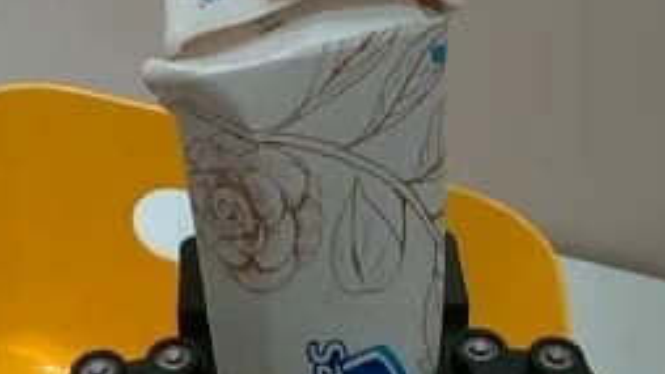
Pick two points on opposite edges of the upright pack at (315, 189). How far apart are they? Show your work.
True size ≈ 3.3 cm
Edge pixels: (189, 186), (443, 193)
Apparent size = sqrt((443 - 189)^2 + (193 - 186)^2) = 254 px
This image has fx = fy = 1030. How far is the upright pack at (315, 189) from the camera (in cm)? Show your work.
Depth = focal length * true size / apparent size = 1030 * 3.3 / 254 = 13.4 cm
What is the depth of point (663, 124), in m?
0.52
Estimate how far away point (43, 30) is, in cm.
52.8
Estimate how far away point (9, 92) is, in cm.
34.2
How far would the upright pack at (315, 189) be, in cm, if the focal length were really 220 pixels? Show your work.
Depth = focal length * true size / apparent size = 220 * 3.3 / 254 = 2.9 cm
